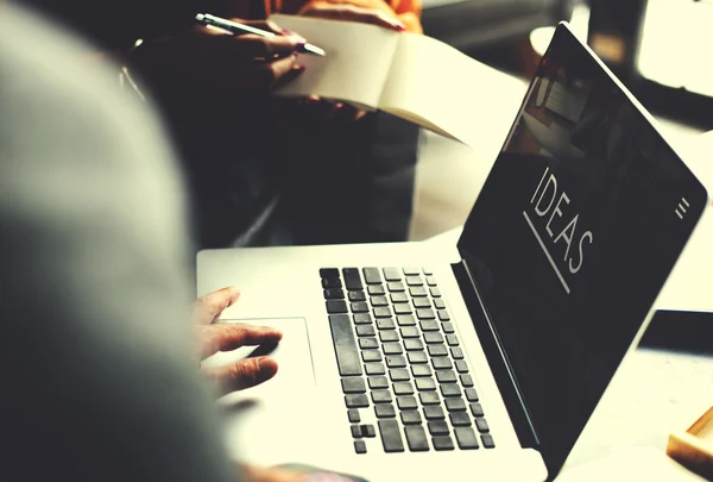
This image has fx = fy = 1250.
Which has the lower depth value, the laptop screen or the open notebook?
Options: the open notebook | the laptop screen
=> the laptop screen
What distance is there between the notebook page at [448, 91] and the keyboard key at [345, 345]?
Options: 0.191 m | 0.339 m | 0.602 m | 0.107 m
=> 0.339 m
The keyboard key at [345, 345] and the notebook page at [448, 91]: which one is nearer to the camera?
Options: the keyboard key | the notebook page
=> the keyboard key
